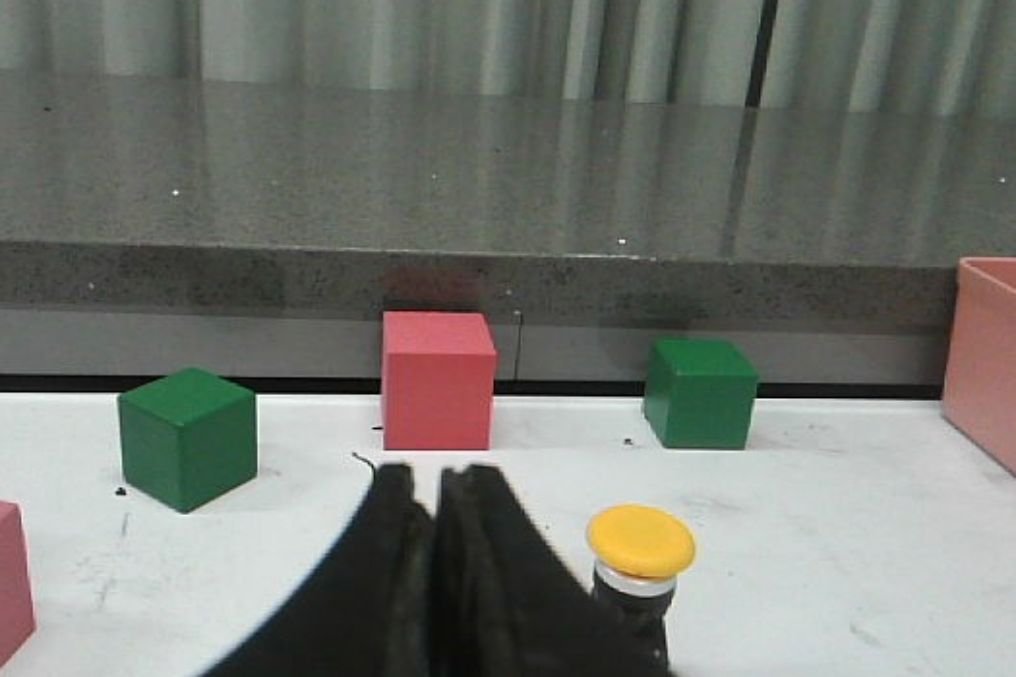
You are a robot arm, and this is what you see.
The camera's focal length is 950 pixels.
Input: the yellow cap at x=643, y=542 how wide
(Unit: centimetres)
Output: About 3.5 cm
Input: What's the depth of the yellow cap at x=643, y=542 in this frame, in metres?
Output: About 0.326 m
